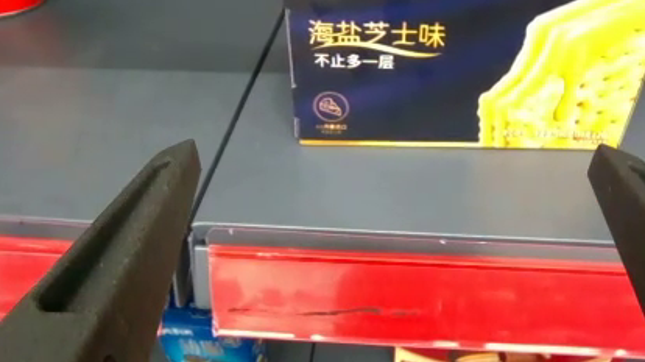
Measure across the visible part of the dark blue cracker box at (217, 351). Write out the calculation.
True size: about 10.5 cm
Opposite edges: (164, 348), (264, 355)
Size in pixels = sqrt((264 - 164)^2 + (355 - 348)^2) = 100 px
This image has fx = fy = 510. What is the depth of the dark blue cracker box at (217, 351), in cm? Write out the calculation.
Depth = focal length * true size / size in pixels = 510 * 10.5 / 100 = 53.5 cm
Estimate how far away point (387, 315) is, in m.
0.22
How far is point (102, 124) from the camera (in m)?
0.28
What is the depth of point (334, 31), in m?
0.23
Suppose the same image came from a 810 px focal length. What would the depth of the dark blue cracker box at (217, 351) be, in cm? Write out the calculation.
Depth = focal length * true size / size in pixels = 810 * 10.5 / 100 = 85.0 cm
